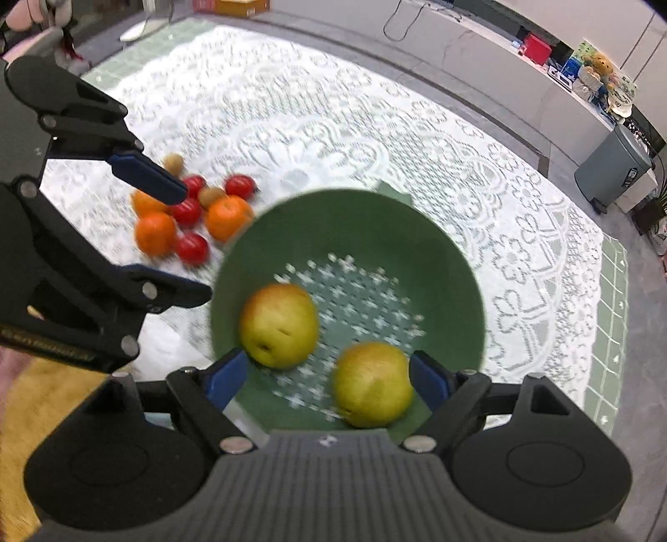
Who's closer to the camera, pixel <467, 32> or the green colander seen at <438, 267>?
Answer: The green colander seen at <438, 267> is closest.
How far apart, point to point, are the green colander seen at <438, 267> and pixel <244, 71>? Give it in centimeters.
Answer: Somewhere around 45.1 centimeters.
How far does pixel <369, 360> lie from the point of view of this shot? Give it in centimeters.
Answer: That's 21.4 centimeters.
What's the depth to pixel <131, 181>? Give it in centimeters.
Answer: Roughly 14.2 centimeters from the viewpoint.
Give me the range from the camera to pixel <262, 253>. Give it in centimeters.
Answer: 24.6 centimeters, roughly.
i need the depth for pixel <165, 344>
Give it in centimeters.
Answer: 25.1 centimeters or so.
